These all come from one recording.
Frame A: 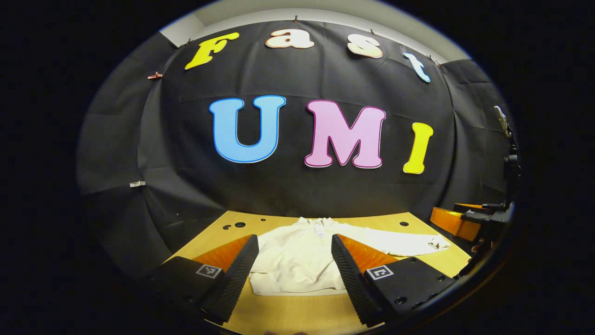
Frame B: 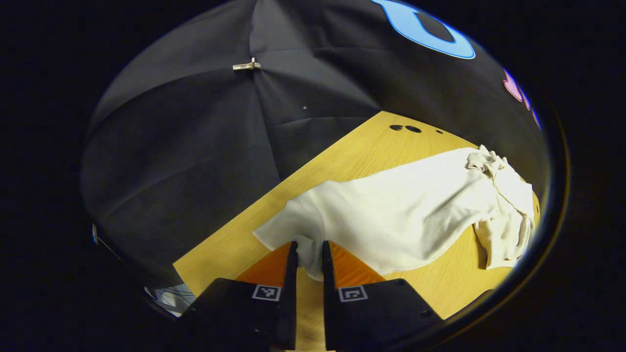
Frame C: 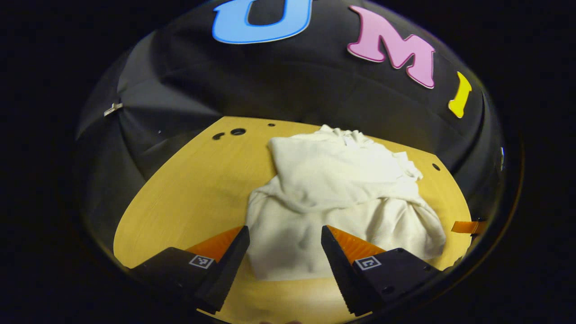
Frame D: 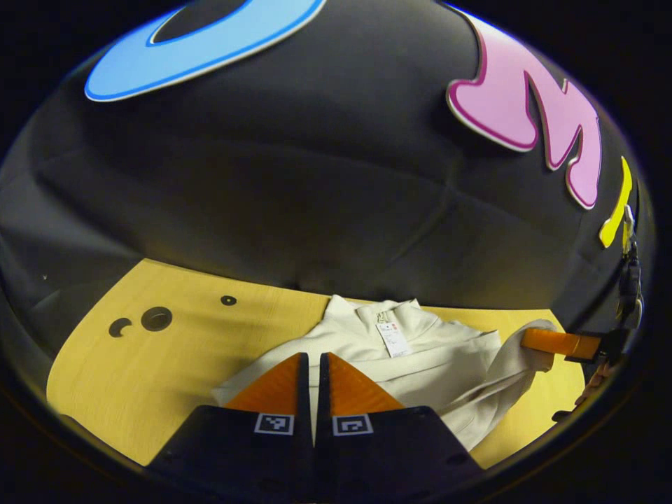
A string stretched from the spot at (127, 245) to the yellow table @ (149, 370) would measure 0.258 m.
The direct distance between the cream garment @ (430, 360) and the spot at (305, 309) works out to 0.217 m.
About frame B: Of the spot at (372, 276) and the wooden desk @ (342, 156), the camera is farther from the wooden desk @ (342, 156).
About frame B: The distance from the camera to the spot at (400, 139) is 0.328 m.
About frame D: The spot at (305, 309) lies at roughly 0.341 m from the camera.
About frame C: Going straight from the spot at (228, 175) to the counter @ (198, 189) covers 0.074 m.
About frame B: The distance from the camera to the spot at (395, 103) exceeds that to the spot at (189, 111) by 0.125 m.
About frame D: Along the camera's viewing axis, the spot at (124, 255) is 0.296 m out.
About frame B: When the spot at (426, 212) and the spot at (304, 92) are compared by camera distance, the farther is the spot at (304, 92).
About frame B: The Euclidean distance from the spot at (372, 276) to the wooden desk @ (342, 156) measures 0.232 m.
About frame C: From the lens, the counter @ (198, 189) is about 0.247 m away.
